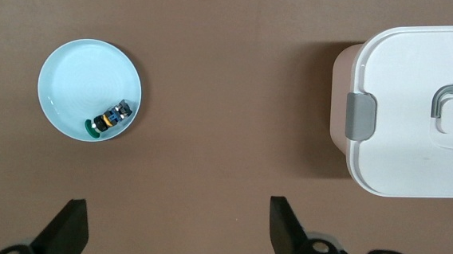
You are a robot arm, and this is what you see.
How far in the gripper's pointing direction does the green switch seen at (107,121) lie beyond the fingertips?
37 cm
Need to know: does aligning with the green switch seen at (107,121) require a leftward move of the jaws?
Yes
